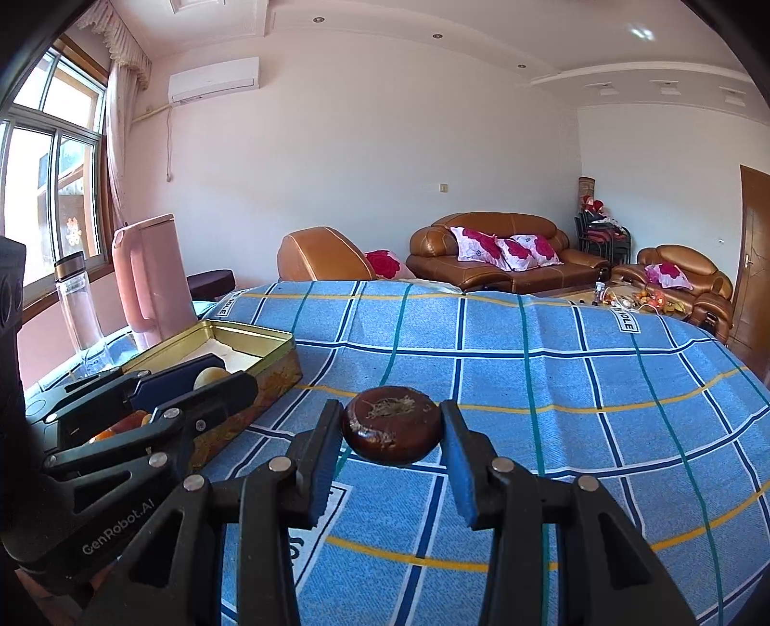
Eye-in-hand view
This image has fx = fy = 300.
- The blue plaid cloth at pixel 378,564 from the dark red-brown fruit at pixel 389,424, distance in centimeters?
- That's roughly 10.9 centimeters.
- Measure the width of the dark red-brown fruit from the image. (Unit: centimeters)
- roughly 3.6 centimeters
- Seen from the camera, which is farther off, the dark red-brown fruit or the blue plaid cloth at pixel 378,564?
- The blue plaid cloth is further away.
